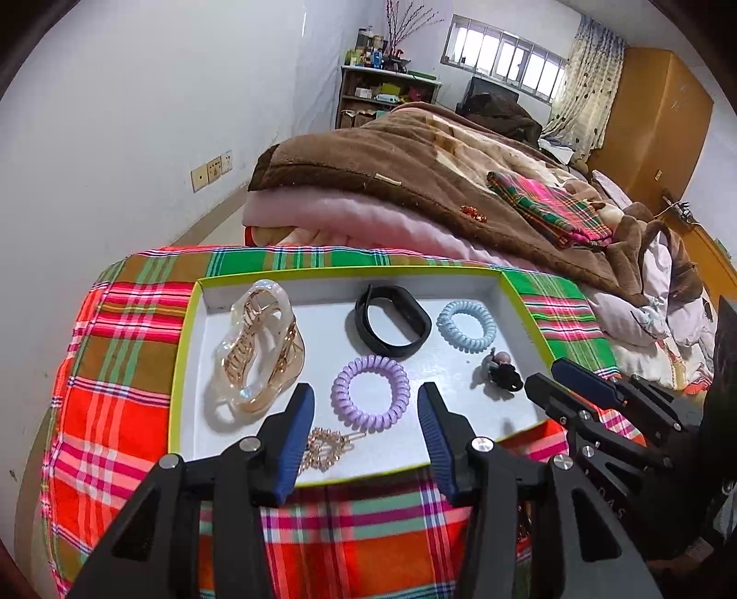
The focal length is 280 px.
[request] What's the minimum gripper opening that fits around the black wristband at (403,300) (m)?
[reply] 0.063
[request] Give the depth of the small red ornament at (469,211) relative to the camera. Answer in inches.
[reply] 18.2
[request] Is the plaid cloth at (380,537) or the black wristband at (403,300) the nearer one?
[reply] plaid cloth
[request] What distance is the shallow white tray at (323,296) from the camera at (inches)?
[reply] 9.3
